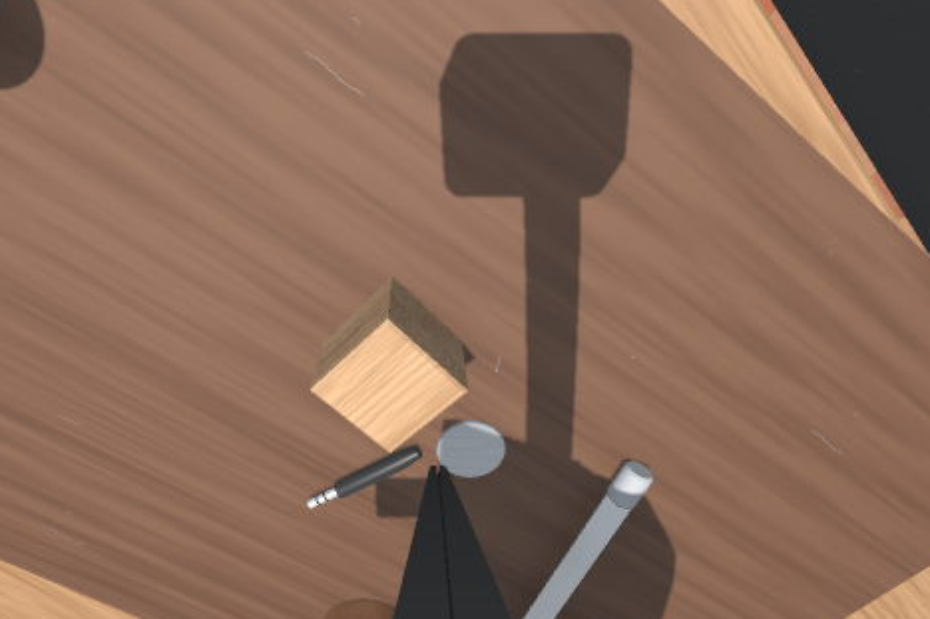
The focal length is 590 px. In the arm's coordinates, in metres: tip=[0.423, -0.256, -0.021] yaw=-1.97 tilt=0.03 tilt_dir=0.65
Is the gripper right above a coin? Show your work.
Coin: pixel (470, 448)
Going straight down, the gripper lands at: (434, 413)
Offset right in the picture ≈ 0.013 m
Offset up in the picture ≈ -0.014 m
Picture right, in the arm's axes = (cos(yaw), sin(yaw)) = (cos(-1.97), sin(-1.97)) = (-0.389, -0.921)
Picture up, in the arm's axes = (-sin(yaw), cos(yaw)) = (0.921, -0.389)
Move = offset right * picture right + offset up * picture up = 0.013 * (-0.389, -0.921) + (-0.014) * (0.921, -0.389) = (-0.018, -0.007) m
New position = tip + move = (0.423, -0.256) + (-0.018, -0.007) = (0.405, -0.263) m
Length of the move = sqrt((-0.018)^2 + (-0.007)^2) = 0.019 m
Lined up (within 0.02 m)? 0.019 < 0.02, so yes
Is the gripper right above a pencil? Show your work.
Pencil: pixel (584, 550)
Going straight down, the gripper lands at: (434, 413)
Offset right in the picture ≈ 0.058 m
Offset up in the picture ≈ -0.056 m
Picture right, in the arm's axes = (cos(yaw), sin(yaw)) = (cos(-1.97), sin(-1.97)) = (-0.389, -0.921)
Picture up, in the arm's axes = (-sin(yaw), cos(yaw)) = (0.921, -0.389)
Move = offset right * picture right + offset up * picture up = 0.058 * (-0.389, -0.921) + (-0.056) * (0.921, -0.389) = (-0.074, -0.032) m
New position = tip + move = (0.423, -0.256) + (-0.074, -0.032) = (0.349, -0.288) m
Length of the move = sqrt((-0.074)^2 + (-0.032)^2) = 0.081 m
Lined up (within 0.02 m)? 0.081 >= 0.02, so no
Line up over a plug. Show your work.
Plug: pixel (369, 476)
Going straight down, the gripper lands at: (434, 413)
Offset right in the picture ≈ -0.023 m
Offset up in the picture ≈ -0.024 m
Picture right, in the arm's axes = (cos(yaw), sin(yaw)) = (cos(-1.97), sin(-1.97)) = (-0.389, -0.921)
Picture up, in the arm's axes = (-sin(yaw), cos(yaw)) = (0.921, -0.389)
Move = offset right * picture right + offset up * picture up = -0.023 * (-0.389, -0.921) + (-0.024) * (0.921, -0.389) = (-0.013, 0.031) m
New position = tip + move = (0.423, -0.256) + (-0.013, 0.031) = (0.410, -0.225) m
Length of the move = sqrt((-0.013)^2 + 0.031^2) = 0.034 m
Lined up before moving (within 0.02 m)? 0.034 >= 0.02, so no
